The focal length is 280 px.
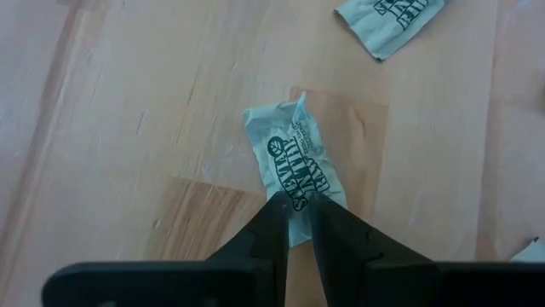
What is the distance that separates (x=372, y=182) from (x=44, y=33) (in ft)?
0.504

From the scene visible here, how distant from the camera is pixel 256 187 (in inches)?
4.40

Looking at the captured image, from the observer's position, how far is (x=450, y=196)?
113 millimetres

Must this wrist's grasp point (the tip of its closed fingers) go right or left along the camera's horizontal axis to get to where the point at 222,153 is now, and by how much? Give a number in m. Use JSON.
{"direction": "left", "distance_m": 0.032}

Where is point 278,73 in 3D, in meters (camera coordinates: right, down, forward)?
(0.002, -0.035, 0.119)

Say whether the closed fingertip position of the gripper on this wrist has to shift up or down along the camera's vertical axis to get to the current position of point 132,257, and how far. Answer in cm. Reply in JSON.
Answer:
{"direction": "down", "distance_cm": 2.1}

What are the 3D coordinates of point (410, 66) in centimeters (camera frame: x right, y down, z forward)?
(6.0, -4.0, 12.1)

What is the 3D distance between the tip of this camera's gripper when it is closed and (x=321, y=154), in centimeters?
2.1

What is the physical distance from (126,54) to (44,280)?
0.096m

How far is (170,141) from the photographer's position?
0.113 metres

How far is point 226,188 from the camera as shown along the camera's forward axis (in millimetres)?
111

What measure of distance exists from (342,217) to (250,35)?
0.285 feet

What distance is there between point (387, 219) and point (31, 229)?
0.142 meters

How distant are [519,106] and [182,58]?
14.8cm

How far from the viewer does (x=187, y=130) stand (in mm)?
114

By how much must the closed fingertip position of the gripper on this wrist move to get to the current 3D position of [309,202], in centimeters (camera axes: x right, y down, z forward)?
(0.3, -0.1, -0.3)

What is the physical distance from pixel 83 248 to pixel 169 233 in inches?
1.32

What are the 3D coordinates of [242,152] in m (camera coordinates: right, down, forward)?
(-0.013, -0.002, 0.114)

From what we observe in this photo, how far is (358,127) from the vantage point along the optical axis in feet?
0.382

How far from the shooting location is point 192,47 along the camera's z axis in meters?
0.119

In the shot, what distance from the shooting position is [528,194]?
11.4 centimetres

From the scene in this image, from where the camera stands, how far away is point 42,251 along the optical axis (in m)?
0.106
